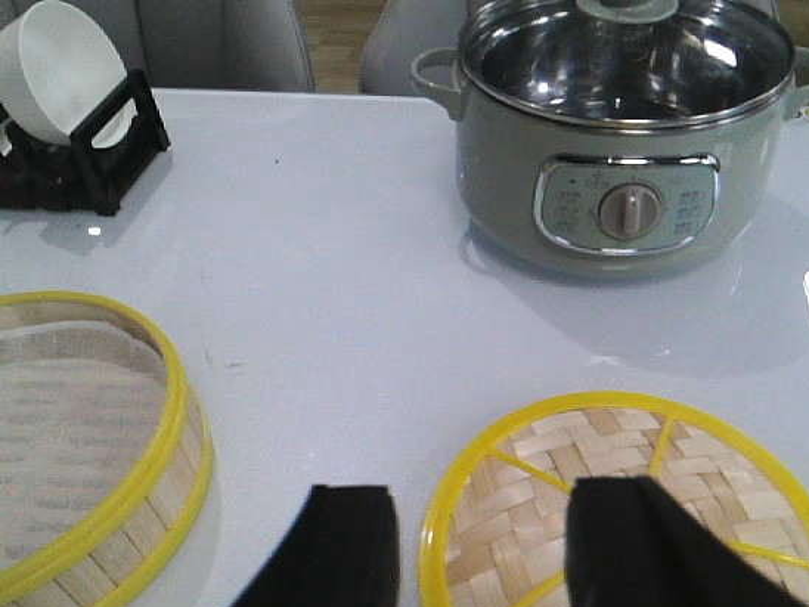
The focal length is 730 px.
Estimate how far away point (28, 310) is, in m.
0.465
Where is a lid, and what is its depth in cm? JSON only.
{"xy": [713, 62], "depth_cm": 52.9}
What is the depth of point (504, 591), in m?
0.360
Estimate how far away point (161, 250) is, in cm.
59.8
